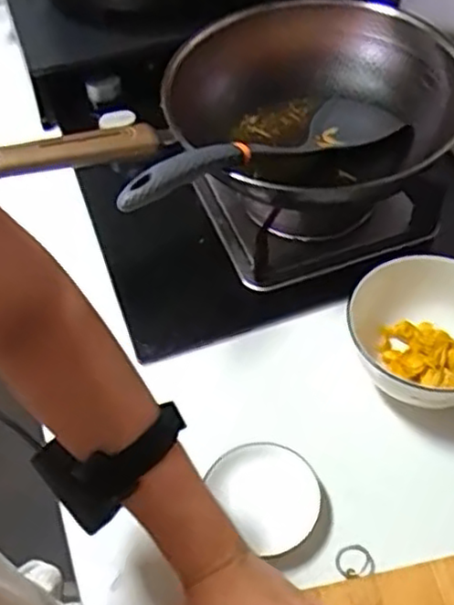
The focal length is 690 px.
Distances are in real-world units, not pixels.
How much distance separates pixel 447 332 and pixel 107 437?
0.371 m

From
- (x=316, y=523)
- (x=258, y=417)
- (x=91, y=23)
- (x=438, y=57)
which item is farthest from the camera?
(x=91, y=23)

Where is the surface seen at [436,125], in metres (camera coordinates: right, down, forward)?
(0.232, -0.196, 0.759)

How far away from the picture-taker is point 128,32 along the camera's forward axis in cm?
89.3

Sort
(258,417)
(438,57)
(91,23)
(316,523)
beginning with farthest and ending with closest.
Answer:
1. (91,23)
2. (438,57)
3. (258,417)
4. (316,523)

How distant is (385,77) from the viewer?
77.5 centimetres

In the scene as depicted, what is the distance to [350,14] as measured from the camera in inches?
30.85

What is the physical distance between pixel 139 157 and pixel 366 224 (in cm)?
26.1

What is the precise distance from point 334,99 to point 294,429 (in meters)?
0.384

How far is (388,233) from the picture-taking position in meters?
0.755

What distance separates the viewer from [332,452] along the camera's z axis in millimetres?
641

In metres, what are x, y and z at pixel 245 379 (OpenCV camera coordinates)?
(0.018, 0.076, 0.682)

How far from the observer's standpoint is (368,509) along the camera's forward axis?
611mm

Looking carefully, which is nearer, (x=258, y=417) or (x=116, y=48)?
(x=258, y=417)

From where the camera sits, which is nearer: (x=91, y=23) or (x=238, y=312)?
(x=238, y=312)

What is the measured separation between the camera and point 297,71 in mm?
797

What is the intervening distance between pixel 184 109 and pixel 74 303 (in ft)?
1.234

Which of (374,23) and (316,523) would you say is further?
(374,23)

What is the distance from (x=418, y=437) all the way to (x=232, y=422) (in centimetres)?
17.6

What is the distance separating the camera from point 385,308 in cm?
68.2

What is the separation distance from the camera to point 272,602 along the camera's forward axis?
435 mm

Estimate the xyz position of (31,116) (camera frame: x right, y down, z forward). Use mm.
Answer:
(-315, -301, 1140)

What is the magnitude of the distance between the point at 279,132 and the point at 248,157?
0.157 metres
